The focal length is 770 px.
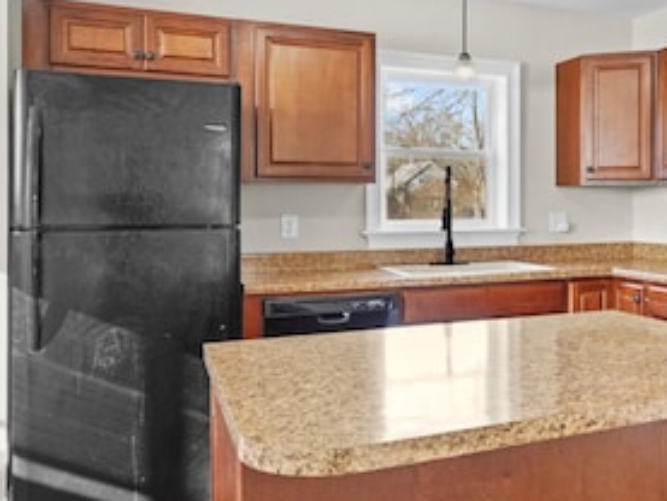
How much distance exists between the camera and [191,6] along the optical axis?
3827mm

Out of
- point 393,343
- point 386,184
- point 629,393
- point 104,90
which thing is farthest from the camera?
point 386,184

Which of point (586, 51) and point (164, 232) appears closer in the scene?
point (164, 232)

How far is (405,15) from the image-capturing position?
13.5ft

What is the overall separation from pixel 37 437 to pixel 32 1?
1.71 meters

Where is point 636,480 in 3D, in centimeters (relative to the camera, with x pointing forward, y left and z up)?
(134, -55, -42)

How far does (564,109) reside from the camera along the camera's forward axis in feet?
13.9

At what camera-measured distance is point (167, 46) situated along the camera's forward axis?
3486 mm

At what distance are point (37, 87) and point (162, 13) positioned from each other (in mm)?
713

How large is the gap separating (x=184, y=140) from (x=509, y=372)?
2011 mm

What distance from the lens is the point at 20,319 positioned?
3.07 metres

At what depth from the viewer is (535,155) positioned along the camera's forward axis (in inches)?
171

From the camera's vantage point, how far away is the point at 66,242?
3045 mm

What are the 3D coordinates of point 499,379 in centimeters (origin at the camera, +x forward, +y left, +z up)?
(137, -30, -23)

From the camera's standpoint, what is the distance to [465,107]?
4297 millimetres

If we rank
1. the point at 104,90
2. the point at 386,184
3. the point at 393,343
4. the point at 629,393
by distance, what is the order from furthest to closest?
the point at 386,184 → the point at 104,90 → the point at 393,343 → the point at 629,393

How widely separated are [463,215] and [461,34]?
3.34 ft

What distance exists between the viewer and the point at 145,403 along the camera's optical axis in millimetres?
3150

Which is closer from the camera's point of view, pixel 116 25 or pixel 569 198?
pixel 116 25

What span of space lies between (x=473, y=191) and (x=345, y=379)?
119 inches

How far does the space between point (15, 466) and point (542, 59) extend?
324 cm

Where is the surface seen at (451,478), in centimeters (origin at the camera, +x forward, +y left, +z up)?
(127, -20, -37)

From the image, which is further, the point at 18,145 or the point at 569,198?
the point at 569,198
